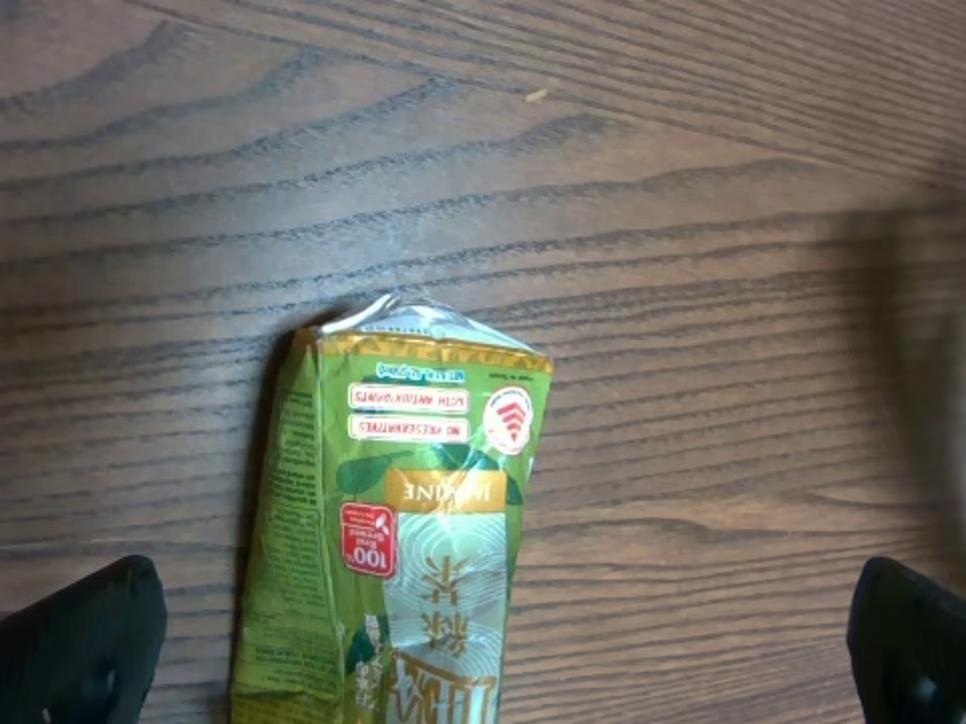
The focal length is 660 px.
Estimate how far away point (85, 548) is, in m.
0.147
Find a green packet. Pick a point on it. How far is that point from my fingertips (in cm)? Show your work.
Where the fingertips would meet: pixel (489, 595), depth ~ 9.5 cm
Green packet: pixel (409, 405), depth ~ 13.1 cm
Forward = object depth - fingertip depth = 13.1 - 9.5 = 3.6 cm
Right of the fingertips ~ -1.6 cm
Down from the fingertips ~ -2.5 cm
Distance = sqrt(forward**2 + right**2 + down**2) = sqrt(3.6**2 + (-1.6)**2 + (-2.5)**2) = 4.7 cm
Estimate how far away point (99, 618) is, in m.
0.081
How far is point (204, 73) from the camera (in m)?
0.153
